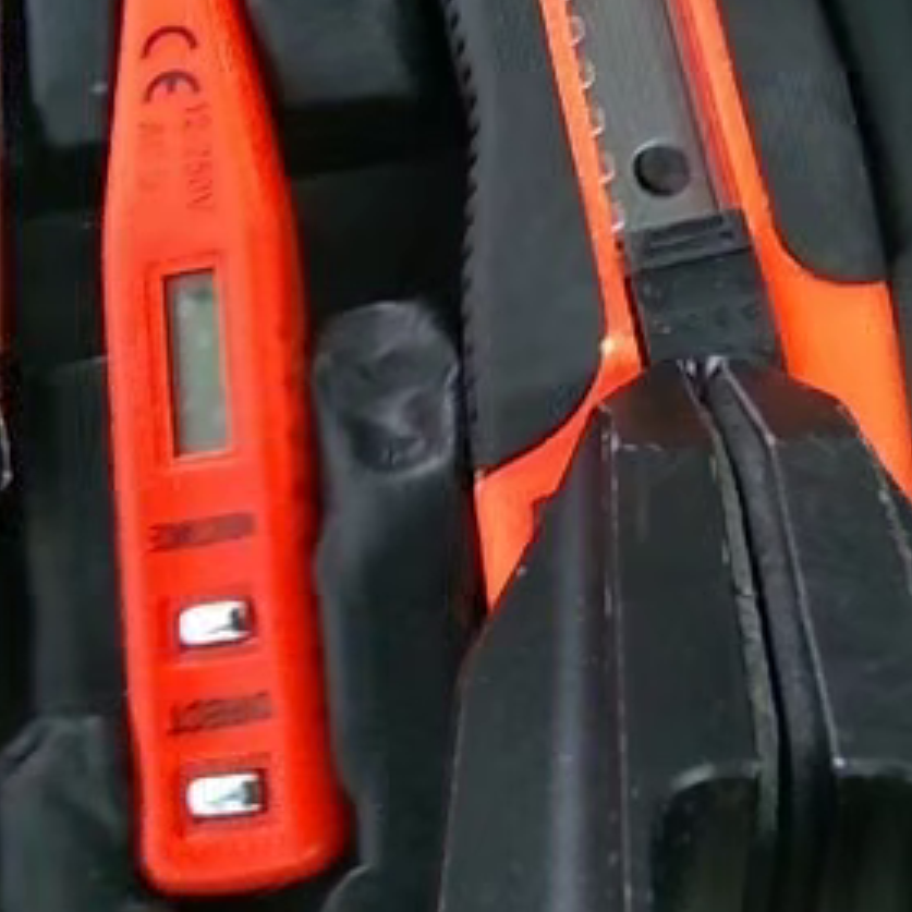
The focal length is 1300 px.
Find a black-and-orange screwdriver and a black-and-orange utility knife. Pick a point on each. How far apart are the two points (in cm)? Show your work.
Black-and-orange screwdriver: pixel (240, 809), depth ≈ 10.5 cm
Black-and-orange utility knife: pixel (675, 204), depth ≈ 11.6 cm
Difference across the image ≈ 6.2 cm
Depth difference = 11.6 - 10.5 = 1.1 cm
Straight-line distance = √(difference across the image² + depth difference²) = √(6.2² + 1.1²) = 6.3 cm
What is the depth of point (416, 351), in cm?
11.8
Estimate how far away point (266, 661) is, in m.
0.11
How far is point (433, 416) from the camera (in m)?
0.12
